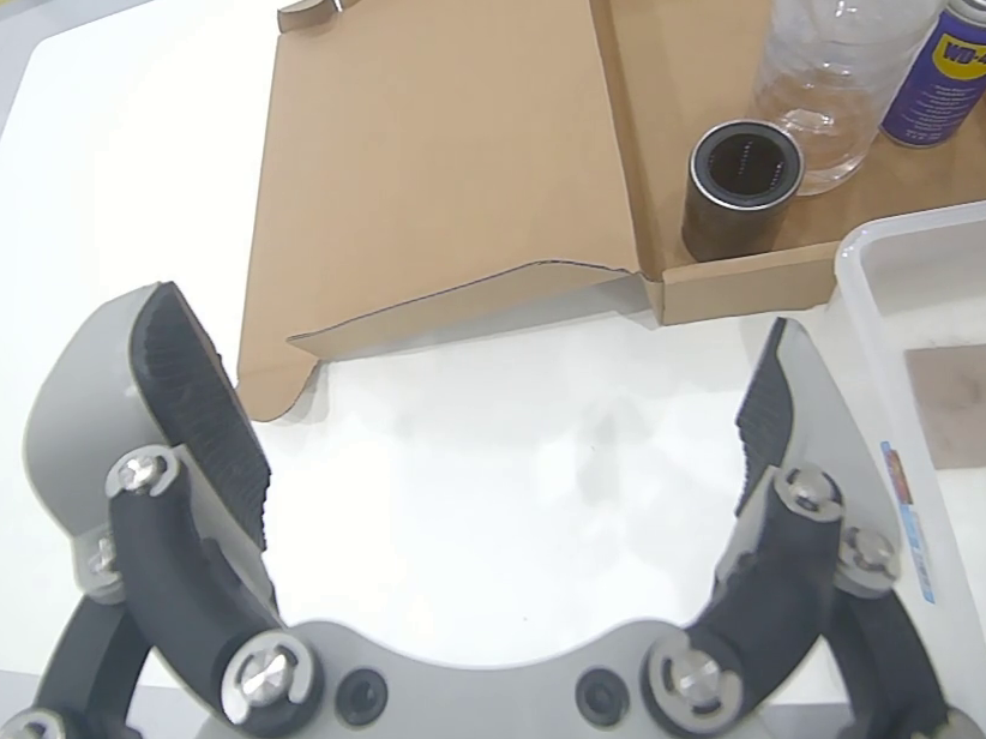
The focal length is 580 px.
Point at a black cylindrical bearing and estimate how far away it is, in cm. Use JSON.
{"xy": [737, 205], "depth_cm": 25.9}
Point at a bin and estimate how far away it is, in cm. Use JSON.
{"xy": [877, 257], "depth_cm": 23.0}
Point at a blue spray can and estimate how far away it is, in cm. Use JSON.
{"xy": [959, 54], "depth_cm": 25.5}
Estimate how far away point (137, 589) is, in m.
0.072
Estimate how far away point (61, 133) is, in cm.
54.4
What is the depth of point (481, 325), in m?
0.351
